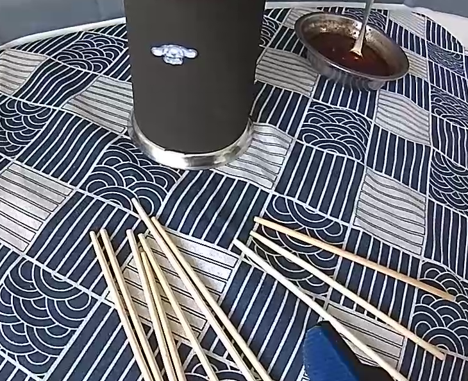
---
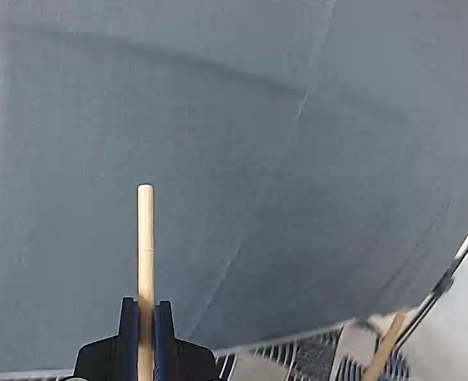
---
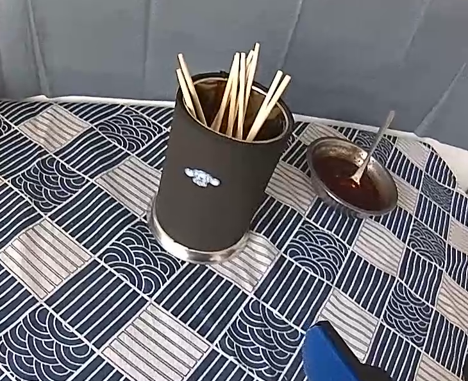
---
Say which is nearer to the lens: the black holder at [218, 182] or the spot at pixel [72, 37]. The black holder at [218, 182]
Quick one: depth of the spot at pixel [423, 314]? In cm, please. 46.8 cm
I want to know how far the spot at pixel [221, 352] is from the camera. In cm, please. 35.6 cm
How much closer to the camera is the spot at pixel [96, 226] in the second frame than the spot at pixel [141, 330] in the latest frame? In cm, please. 9.7 cm
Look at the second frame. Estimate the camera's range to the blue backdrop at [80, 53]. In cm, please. 18.2 cm
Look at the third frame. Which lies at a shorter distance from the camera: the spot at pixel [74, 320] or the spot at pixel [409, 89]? The spot at pixel [74, 320]
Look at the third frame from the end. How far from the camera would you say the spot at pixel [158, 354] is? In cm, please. 24.6 cm
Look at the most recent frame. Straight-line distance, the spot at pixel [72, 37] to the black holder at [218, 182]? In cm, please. 30.7 cm
